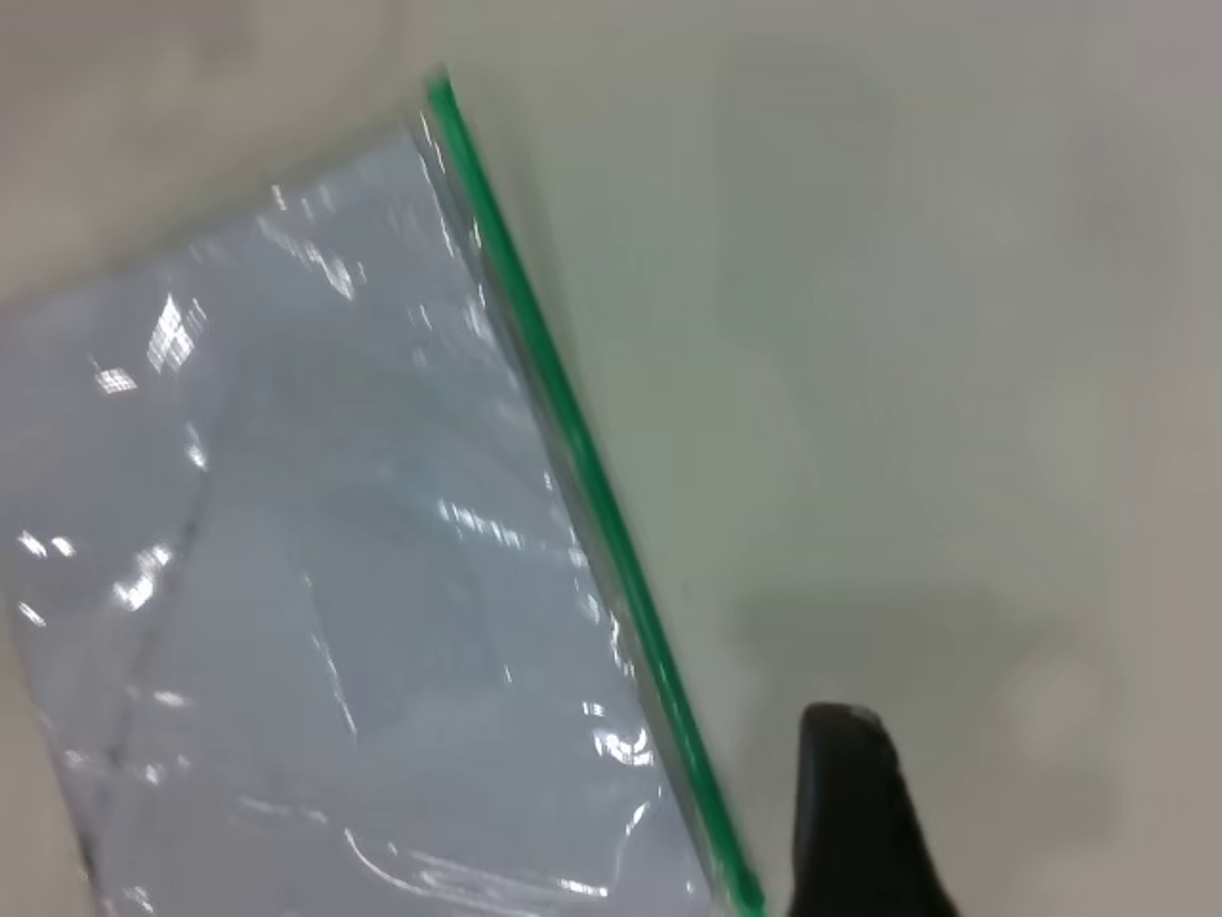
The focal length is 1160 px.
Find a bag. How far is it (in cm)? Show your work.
Pixel: (346, 574)
Endpoints: (37, 705), (612, 491)
Apparent size = sqrt((612 - 37)^2 + (705 - 491)^2) = 614 px
Actual size ≈ 23.6 cm
Depth = focal length * actual size / apparent size = 1160 * 23.6 / 614 = 44.6 cm
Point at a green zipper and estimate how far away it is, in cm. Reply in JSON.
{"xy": [575, 459], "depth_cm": 44.6}
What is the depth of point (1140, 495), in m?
0.43
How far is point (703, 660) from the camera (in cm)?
43.6
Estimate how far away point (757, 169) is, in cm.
45.1
